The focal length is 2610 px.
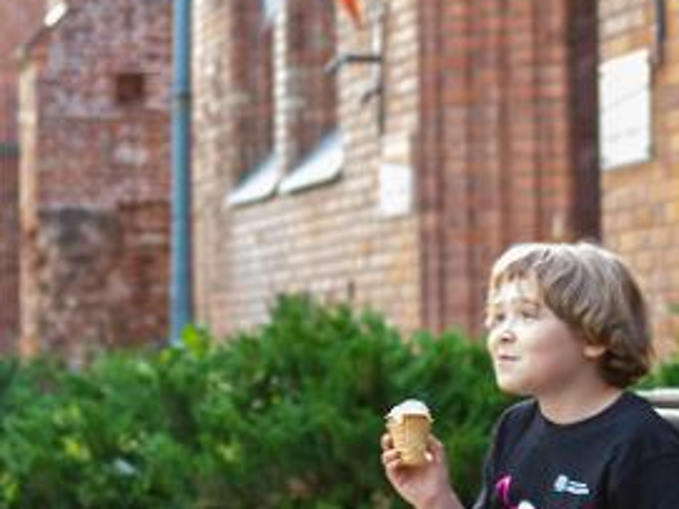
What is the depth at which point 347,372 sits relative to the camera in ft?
34.3

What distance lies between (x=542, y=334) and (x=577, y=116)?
11222 millimetres

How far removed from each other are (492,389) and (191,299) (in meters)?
10.7

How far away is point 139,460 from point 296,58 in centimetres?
883

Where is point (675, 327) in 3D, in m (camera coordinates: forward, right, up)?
(11.61, 1.50, -0.33)

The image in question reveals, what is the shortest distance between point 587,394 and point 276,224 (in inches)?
582

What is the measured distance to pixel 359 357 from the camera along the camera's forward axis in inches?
412

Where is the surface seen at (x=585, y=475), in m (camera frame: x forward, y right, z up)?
(4.38, 0.41, -0.37)

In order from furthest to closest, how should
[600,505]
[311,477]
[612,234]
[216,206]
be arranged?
1. [216,206]
2. [612,234]
3. [311,477]
4. [600,505]

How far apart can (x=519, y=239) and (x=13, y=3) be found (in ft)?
71.3

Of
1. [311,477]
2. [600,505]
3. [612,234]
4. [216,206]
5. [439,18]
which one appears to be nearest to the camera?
[600,505]

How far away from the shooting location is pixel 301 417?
1038 cm

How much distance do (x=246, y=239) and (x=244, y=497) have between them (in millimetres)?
9741

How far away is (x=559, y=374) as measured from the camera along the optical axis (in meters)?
4.44

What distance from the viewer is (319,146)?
758 inches

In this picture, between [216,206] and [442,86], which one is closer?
[442,86]

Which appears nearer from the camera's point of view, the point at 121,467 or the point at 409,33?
the point at 121,467

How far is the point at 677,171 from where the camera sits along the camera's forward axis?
1143cm

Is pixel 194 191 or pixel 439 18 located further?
pixel 194 191

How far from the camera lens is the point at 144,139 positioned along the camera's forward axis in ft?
102

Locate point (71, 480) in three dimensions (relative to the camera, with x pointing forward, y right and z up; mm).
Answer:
(11209, -1143, -962)

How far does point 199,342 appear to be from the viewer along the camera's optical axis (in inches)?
470

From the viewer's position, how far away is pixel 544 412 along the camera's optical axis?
454cm
